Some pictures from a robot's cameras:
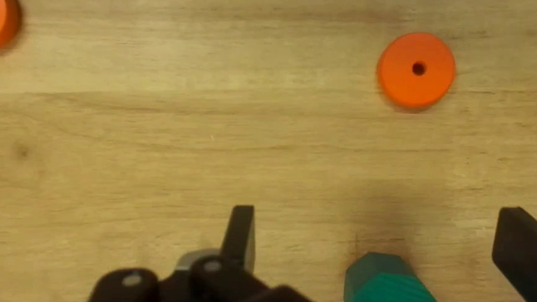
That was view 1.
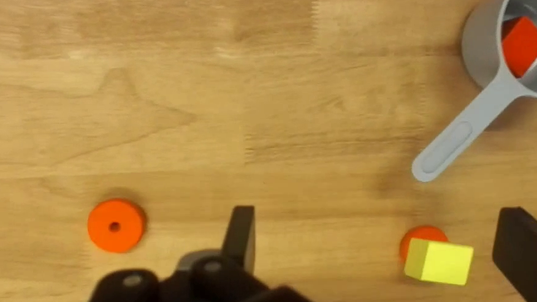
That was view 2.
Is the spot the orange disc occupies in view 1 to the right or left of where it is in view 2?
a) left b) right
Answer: b
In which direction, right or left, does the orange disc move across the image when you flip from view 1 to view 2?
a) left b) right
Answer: a
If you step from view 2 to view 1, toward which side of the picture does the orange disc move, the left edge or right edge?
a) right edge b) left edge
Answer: a
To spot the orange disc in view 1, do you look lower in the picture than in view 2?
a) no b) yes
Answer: a
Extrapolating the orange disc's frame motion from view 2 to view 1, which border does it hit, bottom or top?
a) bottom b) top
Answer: b
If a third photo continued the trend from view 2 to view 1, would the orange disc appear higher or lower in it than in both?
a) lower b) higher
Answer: b
